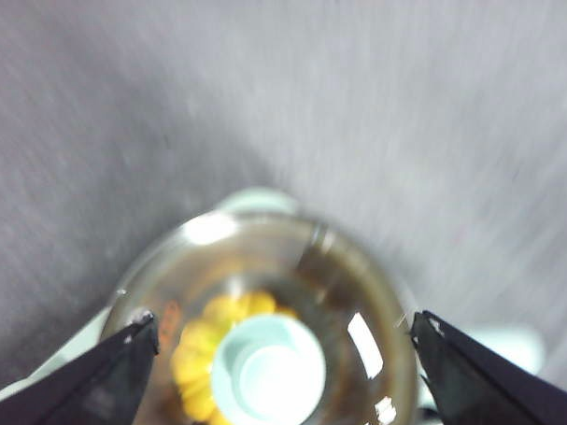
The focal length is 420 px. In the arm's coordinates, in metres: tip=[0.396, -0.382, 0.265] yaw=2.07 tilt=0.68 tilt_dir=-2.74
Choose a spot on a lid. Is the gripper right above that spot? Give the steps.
Lid: at (261, 326)
Spot straight below the gripper: (280, 337)
Gap right in the image ~ -0.007 m
Gap up in the image ~ 0.006 m
Image right, in the arm's axes = (cos(yaw), sin(yaw)) = (cos(2.07), sin(2.07)) = (-0.479, 0.878)
Image up, in the arm's axes = (-sin(yaw), cos(yaw)) = (-0.878, -0.479)
Move = gap right * image right + gap up * image up = -0.007 * (-0.479, 0.878) + 0.006 * (-0.878, -0.479) = (-0.002, -0.009) m
New position = tip + move = (0.396, -0.382) + (-0.002, -0.009) = (0.394, -0.391) m
Distance to move = sqrt((-0.002)**2 + (-0.009)**2) = 0.009 m
Lined up (within 0.02 m)? 0.009 < 0.02, so yes
